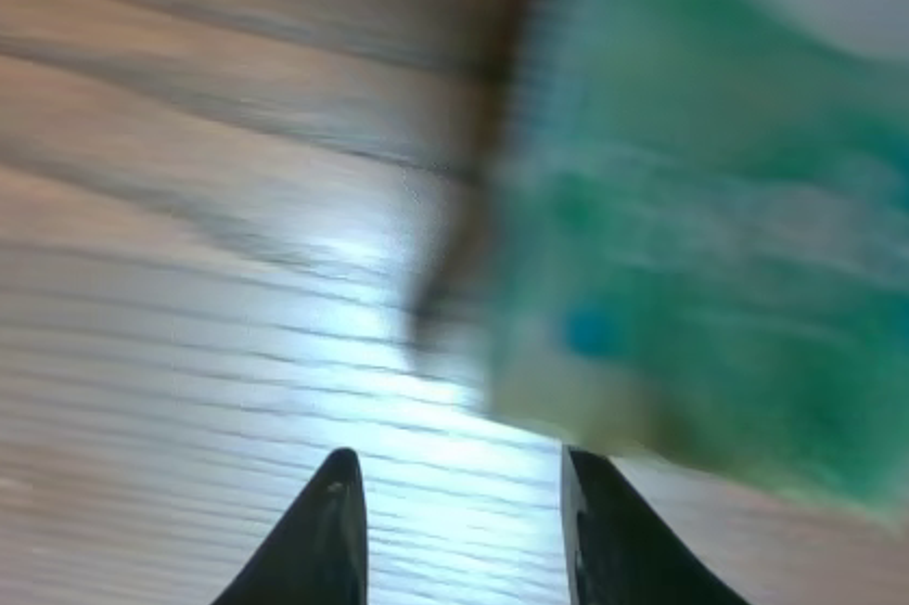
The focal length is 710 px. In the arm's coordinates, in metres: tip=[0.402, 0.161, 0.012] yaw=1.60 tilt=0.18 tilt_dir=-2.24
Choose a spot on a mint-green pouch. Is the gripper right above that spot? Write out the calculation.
Mint-green pouch: pixel (831, 83)
Going straight down, the gripper lands at: (460, 418)
Error right in the picture ≈ 0.043 m
Error up in the picture ≈ 0.056 m
Picture right, in the arm's axes = (cos(yaw), sin(yaw)) = (cos(1.60), sin(1.60)) = (-0.029, 1.000)
Picture up, in the arm's axes = (-sin(yaw), cos(yaw)) = (-1.000, -0.029)
Move = error right × picture right + error up × picture up = 0.043 × (-0.029, 1.000) + 0.056 × (-1.000, -0.029) = (-0.057, 0.041) m
Target = tip + move = (0.402, 0.161) + (-0.057, 0.041) = (0.345, 0.202) m
Distance to move = √((-0.057)² + 0.041²) = 0.070 m
Lined up (within 0.02 m)? 0.070 ≥ 0.02, so no
